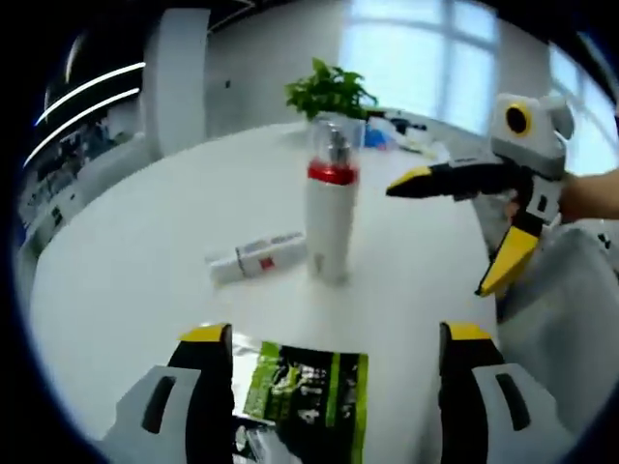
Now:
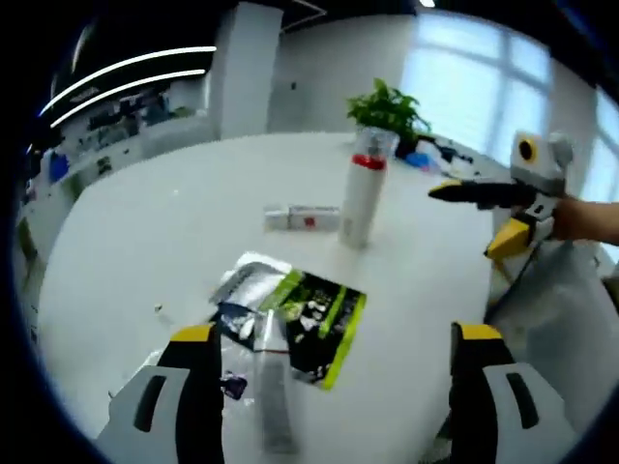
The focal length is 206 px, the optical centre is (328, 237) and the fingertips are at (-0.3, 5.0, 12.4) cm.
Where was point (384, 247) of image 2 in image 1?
[365, 273]
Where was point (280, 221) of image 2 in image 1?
[231, 272]
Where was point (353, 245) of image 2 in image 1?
[328, 280]
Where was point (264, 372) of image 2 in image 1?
out of view
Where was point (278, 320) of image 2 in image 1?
[272, 424]
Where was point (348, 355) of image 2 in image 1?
[365, 442]
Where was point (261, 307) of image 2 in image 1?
[246, 410]
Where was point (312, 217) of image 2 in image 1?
[270, 257]
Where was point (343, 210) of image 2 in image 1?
[309, 239]
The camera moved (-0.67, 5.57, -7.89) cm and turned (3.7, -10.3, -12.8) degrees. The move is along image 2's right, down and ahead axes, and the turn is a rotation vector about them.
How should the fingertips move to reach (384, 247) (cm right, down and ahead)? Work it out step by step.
In image 1: (365, 273)
Lens distortion: small
With the camera's turn undone = (365, 273) rotated by (-3.7, 10.3, 12.8) degrees = (394, 301)
Parallax in y = 301 - 247 = 54 px
Pixels from centre = 301 - 237 = 64 px
Depth = (focal length × move down - pixels from centre × move ahead) / parallax = (206 × 5.57 - 64 × (-7.89)) / 54 = (1147.42 - (-504.96)) / 54 = 1652.38 / 54 = 30.6 cm
Right of the camera ≈ 8.5 cm
Down from the camera ≈ 1.5 cm
From the fingertips = (right, down, depth) - fingertips = (8.5, 1.5, 30.6) - (-0.3, 5.0, 12.4) = (8.8, -3.5, 18.2) cm
Between the fingers? no
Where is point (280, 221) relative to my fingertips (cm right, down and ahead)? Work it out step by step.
In image 1: (231, 272)
Lens distortion: small
With the camera's turn undone = (231, 272) rotated by (-3.7, 10.3, 12.8) degrees = (266, 266)
Parallax in y = 266 - 221 = 45 px
Pixels from centre = 266 - 237 = 29 px
Depth = (focal length × move down - pixels from centre × move ahead) / parallax = (206 × 5.57 - 29 × (-7.89)) / 45 = (1147.42 - (-228.81)) / 45 = 1376.23 / 45 = 30.6 cm
Right of the camera ≈ -7.3 cm
Down from the camera ≈ -2.5 cm
From the fingertips = (right, down, depth) - fingertips = (-7.3, -2.5, 30.6) - (-0.3, 5.0, 12.4) = (-7.0, -7.5, 18.2) cm
Between the fingers? no
